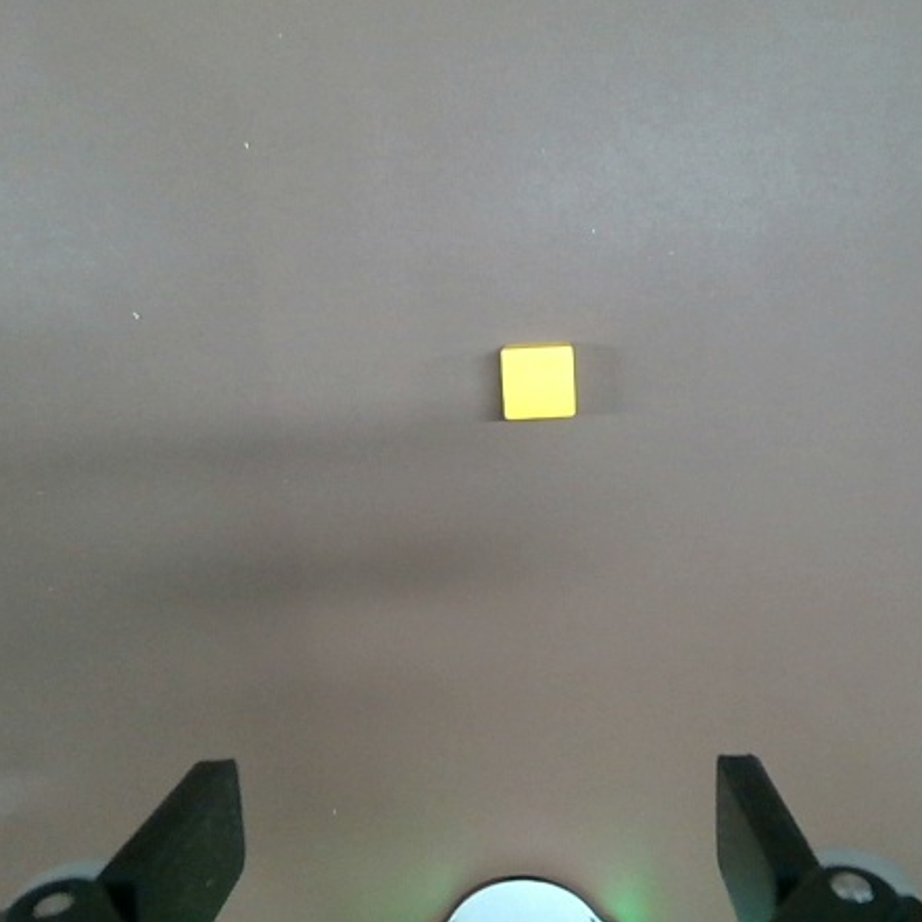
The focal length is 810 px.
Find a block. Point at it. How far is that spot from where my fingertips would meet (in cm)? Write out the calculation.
Where the fingertips would meet: at (479, 770), depth ≈ 16.4 cm
Block: at (535, 374), depth ≈ 56.6 cm
Forward = object depth - fingertip depth = 56.6 - 16.4 = 40.2 cm
Right of the fingertips ≈ 1.2 cm
Down from the fingertips ≈ -13.1 cm
Distance = √(forward² + right² + down²) = √(40.2² + 1.2² + (-13.1)²) = 42.3 cm
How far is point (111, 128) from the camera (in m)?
0.572
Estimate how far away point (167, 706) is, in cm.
67.8
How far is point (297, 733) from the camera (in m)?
0.682
